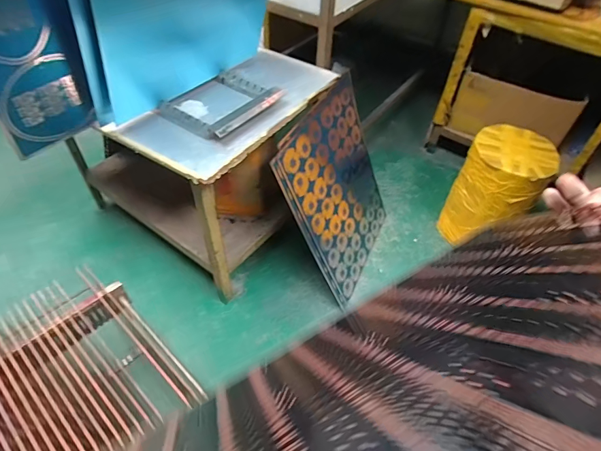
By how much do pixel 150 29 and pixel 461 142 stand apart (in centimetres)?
105.4

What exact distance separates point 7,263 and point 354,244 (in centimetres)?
97.8

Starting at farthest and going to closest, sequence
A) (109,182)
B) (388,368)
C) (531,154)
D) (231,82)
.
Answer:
1. (109,182)
2. (531,154)
3. (231,82)
4. (388,368)

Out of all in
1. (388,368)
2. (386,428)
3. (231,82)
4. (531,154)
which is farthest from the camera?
(531,154)

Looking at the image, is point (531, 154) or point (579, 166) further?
point (579, 166)

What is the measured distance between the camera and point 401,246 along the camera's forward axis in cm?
119.1

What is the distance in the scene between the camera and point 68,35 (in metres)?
0.570

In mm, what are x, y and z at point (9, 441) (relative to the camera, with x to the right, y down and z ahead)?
(-406, 302, 559)

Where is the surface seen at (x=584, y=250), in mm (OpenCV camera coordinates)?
(176, 15, 232)

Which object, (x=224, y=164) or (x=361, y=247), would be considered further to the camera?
(x=361, y=247)

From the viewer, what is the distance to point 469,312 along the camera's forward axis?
0.759 ft

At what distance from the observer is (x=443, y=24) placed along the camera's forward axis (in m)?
1.545

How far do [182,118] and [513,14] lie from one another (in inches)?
38.88

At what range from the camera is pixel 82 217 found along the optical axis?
1.210m

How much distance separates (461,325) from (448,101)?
1.254 metres

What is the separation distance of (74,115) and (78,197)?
2.098 ft

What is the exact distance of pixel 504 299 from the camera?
22.1 cm

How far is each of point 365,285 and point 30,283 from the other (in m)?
0.915

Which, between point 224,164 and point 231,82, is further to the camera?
point 231,82

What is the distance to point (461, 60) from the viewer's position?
1195mm

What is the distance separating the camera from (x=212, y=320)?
3.441ft

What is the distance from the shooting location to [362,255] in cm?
112.8

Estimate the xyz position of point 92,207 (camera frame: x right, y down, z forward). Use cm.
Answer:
(-64.3, -5.6, 123.0)
